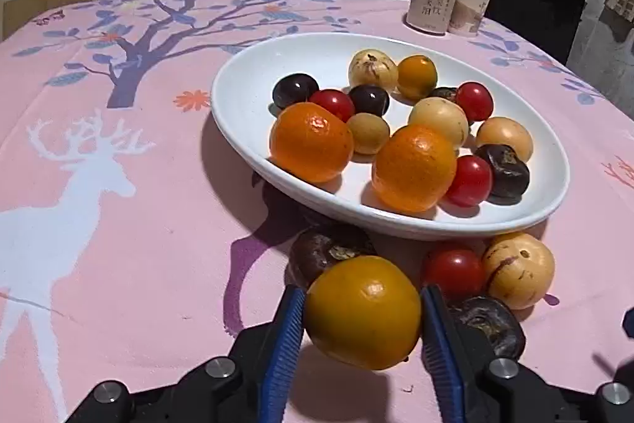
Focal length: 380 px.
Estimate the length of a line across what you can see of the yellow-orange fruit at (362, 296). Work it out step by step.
Physical size: about 3.6 cm
Edge pixels: (362, 255), (362, 369)
Apparent size = 369 - 255 = 114 px
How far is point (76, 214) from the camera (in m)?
0.169
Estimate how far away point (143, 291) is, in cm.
15.1
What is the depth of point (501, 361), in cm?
7.9
